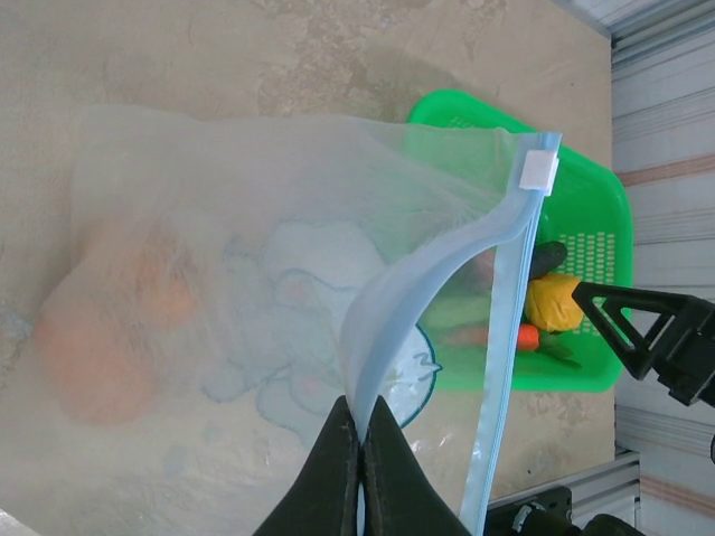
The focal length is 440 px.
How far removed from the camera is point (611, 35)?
775 mm

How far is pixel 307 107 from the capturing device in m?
0.417

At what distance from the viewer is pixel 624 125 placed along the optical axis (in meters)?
0.788

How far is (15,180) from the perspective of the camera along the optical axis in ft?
0.955

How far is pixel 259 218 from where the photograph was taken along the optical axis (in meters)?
0.363

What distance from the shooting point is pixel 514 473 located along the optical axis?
563mm

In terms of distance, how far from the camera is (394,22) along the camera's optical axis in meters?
0.482

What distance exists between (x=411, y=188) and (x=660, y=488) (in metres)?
0.696

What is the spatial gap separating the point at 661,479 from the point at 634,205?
0.458m

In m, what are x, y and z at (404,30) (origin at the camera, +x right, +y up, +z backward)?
(0.053, 0.269, -0.489)

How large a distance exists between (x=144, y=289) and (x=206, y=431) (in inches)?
4.72

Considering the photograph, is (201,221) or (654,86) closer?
(201,221)

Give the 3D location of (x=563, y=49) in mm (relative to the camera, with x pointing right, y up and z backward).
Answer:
(317, 336, -666)

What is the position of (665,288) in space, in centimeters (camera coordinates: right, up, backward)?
(51.1, -3.3, -72.2)

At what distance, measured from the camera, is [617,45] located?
78.3 centimetres

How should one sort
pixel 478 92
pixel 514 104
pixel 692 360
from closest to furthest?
pixel 692 360 < pixel 478 92 < pixel 514 104

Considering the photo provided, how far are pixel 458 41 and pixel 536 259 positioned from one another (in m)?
0.287

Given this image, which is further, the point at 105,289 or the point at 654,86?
the point at 654,86

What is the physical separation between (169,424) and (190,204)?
0.168 metres

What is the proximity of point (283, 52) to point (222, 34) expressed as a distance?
58 millimetres

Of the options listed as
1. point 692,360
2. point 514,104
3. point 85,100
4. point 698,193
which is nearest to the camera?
point 692,360

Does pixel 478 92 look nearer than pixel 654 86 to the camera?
Yes

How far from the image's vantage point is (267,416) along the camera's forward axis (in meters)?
0.359
